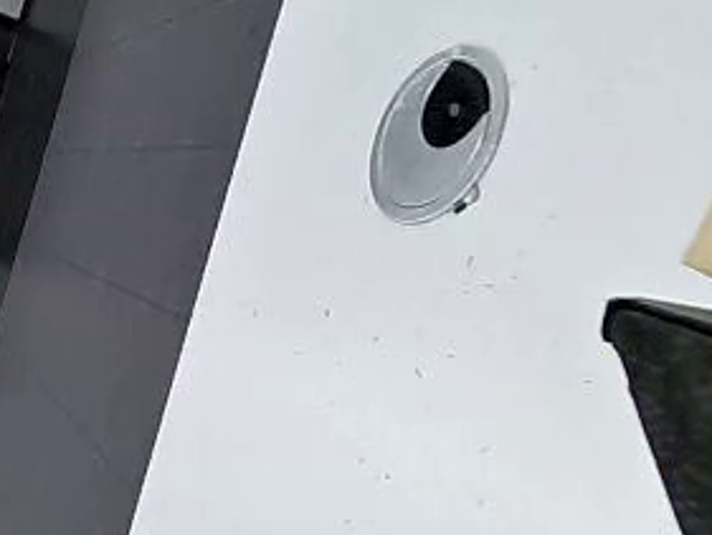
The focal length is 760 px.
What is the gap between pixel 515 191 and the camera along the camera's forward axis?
0.24 meters

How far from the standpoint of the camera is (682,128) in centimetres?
19.9

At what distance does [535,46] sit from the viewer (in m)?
0.25

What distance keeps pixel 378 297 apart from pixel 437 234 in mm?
33

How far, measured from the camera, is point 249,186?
1.300 feet

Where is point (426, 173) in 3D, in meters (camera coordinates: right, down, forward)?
(0.024, -0.033, 0.276)

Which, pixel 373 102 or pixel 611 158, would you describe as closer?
pixel 611 158

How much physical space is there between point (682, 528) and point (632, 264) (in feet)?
0.40

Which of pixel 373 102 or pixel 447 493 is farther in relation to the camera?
pixel 373 102

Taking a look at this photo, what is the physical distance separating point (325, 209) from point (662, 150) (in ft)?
0.50

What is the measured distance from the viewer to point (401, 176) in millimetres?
287

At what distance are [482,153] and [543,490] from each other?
4.30 inches

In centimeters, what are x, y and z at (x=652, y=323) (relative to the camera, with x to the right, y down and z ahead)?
(3.3, 0.6, 8.9)

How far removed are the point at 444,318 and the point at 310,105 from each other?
15.5 centimetres

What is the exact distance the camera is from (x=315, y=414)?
29.1cm

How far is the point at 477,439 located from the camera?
0.23 m

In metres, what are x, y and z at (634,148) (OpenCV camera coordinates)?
(0.072, -0.031, 0.210)

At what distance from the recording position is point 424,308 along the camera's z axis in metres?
0.26

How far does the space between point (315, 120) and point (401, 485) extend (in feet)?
0.59

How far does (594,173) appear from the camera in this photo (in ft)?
0.72
